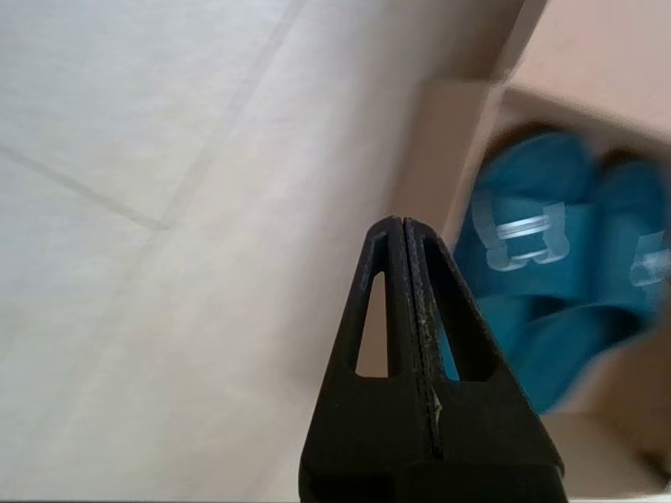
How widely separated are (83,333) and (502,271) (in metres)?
0.348

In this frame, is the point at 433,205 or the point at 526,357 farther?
the point at 526,357

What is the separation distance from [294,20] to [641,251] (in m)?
0.361

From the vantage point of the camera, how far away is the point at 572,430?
1.678 ft

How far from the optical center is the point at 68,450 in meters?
0.436

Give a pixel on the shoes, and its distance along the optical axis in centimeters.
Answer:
(552, 256), 38.9 centimeters

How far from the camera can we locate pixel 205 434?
46.0cm

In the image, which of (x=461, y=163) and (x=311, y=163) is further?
(x=311, y=163)

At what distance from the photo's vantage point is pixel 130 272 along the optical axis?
0.400m

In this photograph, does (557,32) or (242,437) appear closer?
(557,32)

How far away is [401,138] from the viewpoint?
0.410 meters

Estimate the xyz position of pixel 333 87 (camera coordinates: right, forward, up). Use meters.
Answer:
(-0.001, 0.386, 0.131)

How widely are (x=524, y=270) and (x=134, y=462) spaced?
0.391 metres

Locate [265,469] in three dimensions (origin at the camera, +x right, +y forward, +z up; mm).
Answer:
(-70, 486, -219)

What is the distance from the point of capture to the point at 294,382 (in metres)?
0.462

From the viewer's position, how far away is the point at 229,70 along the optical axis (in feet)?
1.204

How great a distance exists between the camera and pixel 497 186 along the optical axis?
1.304ft

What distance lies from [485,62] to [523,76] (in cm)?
14.1
